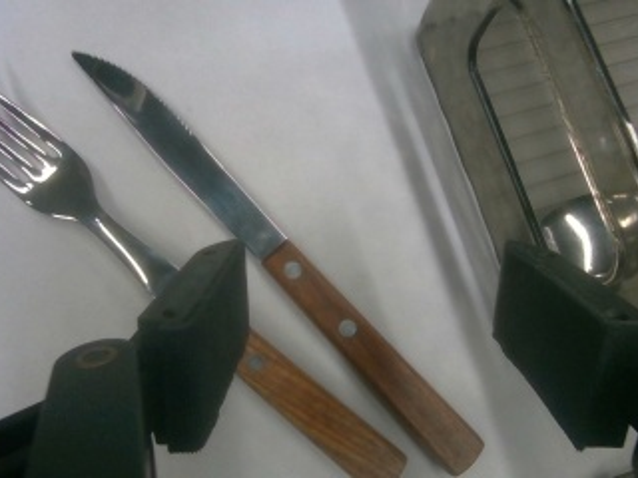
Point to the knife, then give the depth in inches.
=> 210,200, 6.2 in
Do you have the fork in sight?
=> yes
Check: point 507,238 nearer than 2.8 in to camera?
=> no
